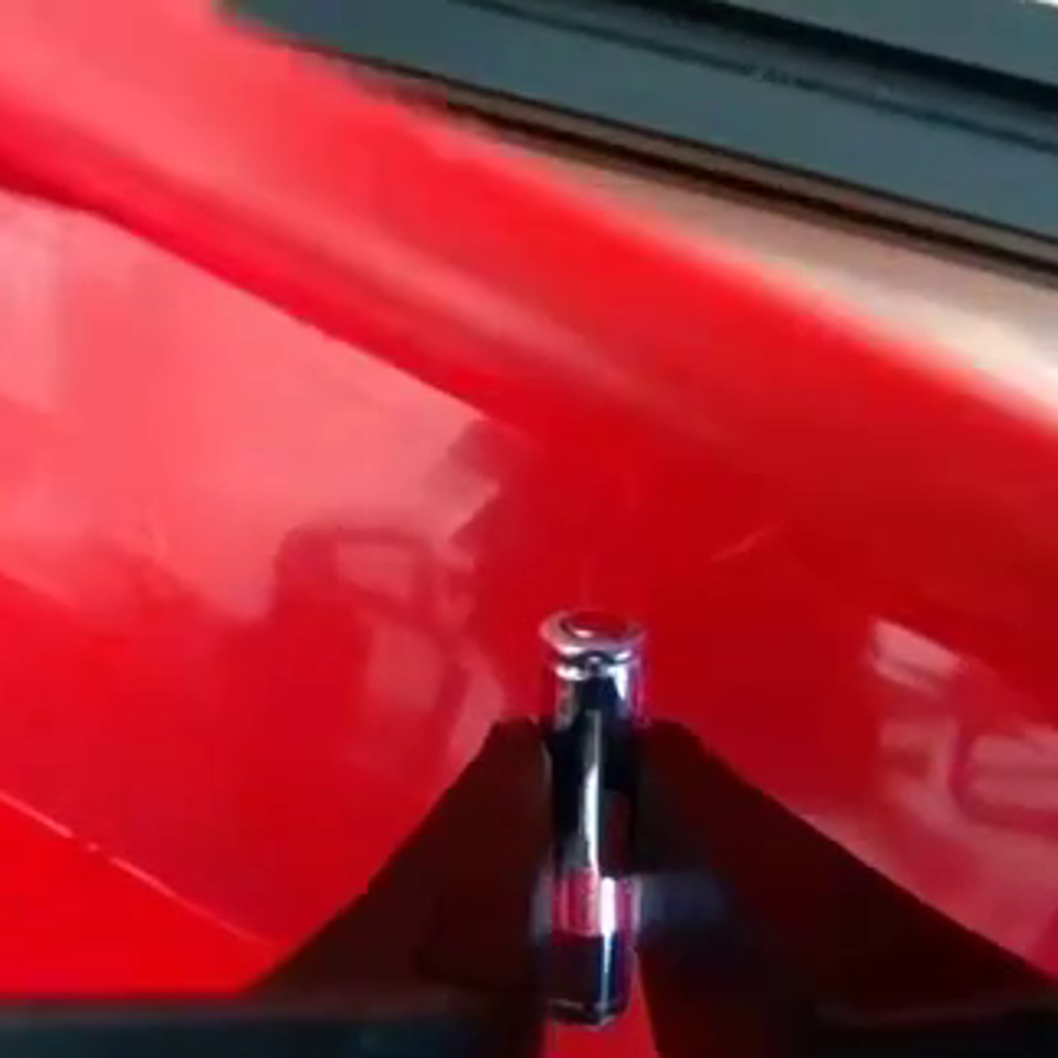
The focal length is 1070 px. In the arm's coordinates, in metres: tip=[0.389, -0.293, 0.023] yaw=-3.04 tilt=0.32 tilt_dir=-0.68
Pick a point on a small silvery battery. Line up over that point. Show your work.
Small silvery battery: at (586, 806)
Going straight down, the gripper lands at: (621, 723)
Gap right in the picture ≈ 0.001 m
Gap up in the picture ≈ 0.000 m
Picture right, in the arm's axes = (cos(yaw), sin(yaw)) = (cos(-3.04), sin(-3.04)) = (-0.995, -0.101)
Picture up, in the arm's axes = (-sin(yaw), cos(yaw)) = (0.101, -0.995)
Move = gap right × picture right + gap up × picture up = 0.001 × (-0.995, -0.101) + 0.000 × (0.101, -0.995) = (-0.001, 0.000) m
Goal = tip + move = (0.389, -0.293) + (-0.001, 0.000) = (0.388, -0.293) m
Distance to move = √((-0.001)² + 0.000²) = 0.001 m
Lined up before the move (within 0.02 m)? 0.001 < 0.02, so yes
